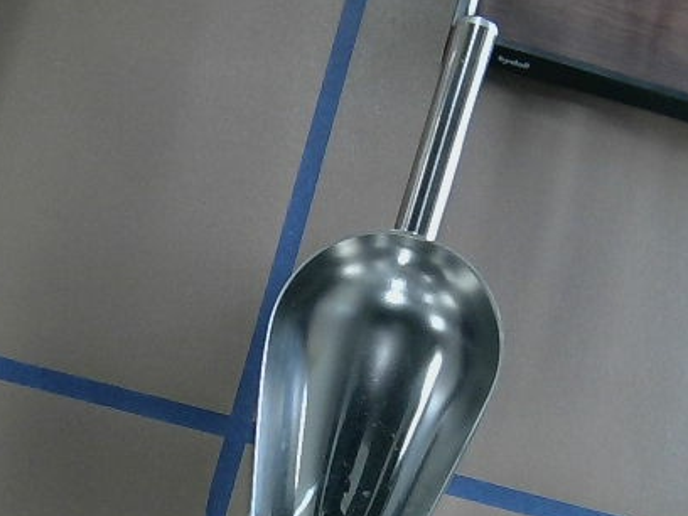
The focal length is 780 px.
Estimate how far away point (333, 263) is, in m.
0.33
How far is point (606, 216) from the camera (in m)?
0.37
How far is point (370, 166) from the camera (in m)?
0.37
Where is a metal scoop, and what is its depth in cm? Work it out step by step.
Pixel: (381, 356)
Edges: (296, 274), (494, 307)
Apparent size = √((494 - 296)² + (307 - 274)²) = 201 px
True size ≈ 8.2 cm
Depth = focal length · true size / apparent size = 780 · 8.2 / 201 = 31.8 cm
